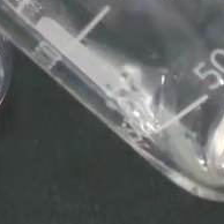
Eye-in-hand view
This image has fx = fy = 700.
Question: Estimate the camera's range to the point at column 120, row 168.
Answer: 22.4 centimeters

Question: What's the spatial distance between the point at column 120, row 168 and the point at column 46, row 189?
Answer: 2.4 centimeters

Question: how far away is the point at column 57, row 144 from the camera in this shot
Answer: 22.8 centimeters

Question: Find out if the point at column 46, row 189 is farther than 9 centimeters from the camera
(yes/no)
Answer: yes

